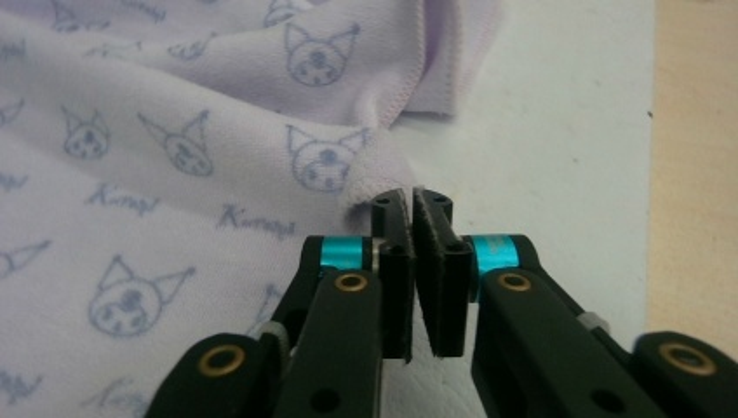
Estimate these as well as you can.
* **sensor-to-point at (620,251) distance (centimeters):** 13
* **farther object (the point at (502,277) | the point at (524,61)):** point at (524,61)
* **depth reading for the point at (683,316) (centimeters):** 13
* **distance between the point at (524,61) and the point at (350,244) (centimeters):** 16
* **the point at (352,47) depth estimate (centimeters):** 15
* **proximity winner the point at (350,244) vs the point at (554,244):** point at (350,244)
* **dist the point at (352,47) to the point at (502,277) (centimeters):** 12
